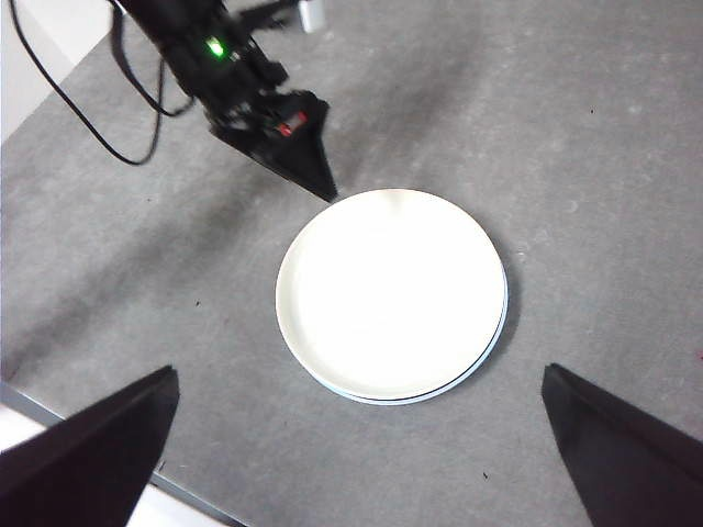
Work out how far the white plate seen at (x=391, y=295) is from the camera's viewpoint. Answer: Around 0.464 meters
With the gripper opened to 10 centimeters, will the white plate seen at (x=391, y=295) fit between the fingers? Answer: No
